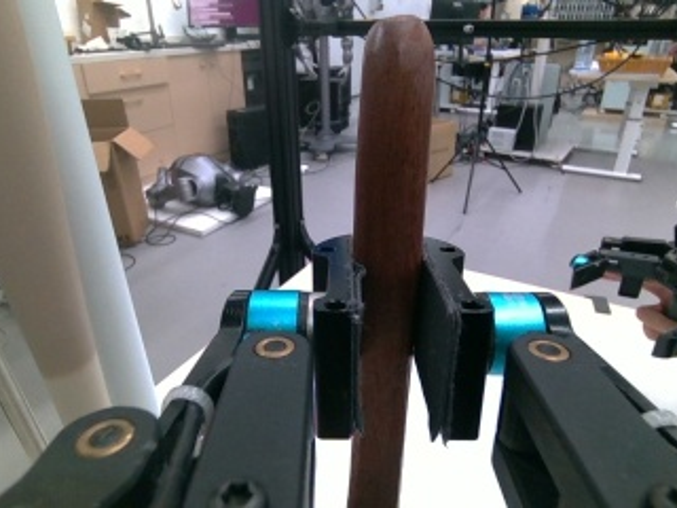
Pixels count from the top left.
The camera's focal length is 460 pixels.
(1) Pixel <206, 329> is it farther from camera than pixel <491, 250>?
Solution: Nope.
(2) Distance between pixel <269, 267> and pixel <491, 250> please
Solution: 1.14 m.
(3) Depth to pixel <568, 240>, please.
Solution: 2.29 m.
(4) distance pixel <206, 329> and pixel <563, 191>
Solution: 2.38 m.
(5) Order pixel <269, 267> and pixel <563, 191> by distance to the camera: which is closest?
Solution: Pixel <269, 267>.
